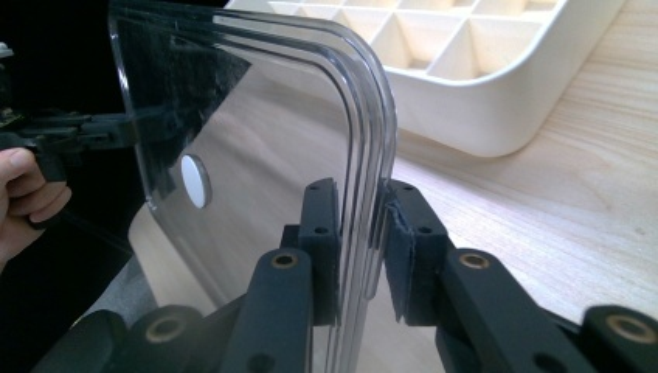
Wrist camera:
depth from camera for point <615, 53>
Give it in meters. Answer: 0.191
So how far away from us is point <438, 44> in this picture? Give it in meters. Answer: 0.232
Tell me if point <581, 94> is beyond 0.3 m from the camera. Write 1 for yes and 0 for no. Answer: 0
